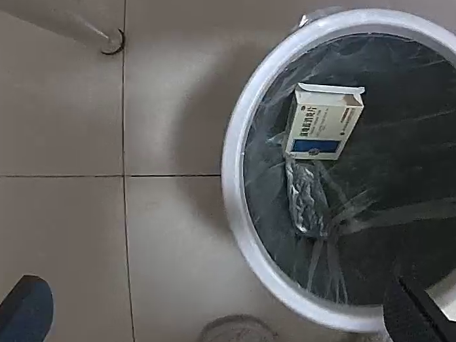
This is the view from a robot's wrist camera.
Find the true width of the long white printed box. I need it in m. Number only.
0.079
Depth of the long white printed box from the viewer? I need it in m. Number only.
0.443
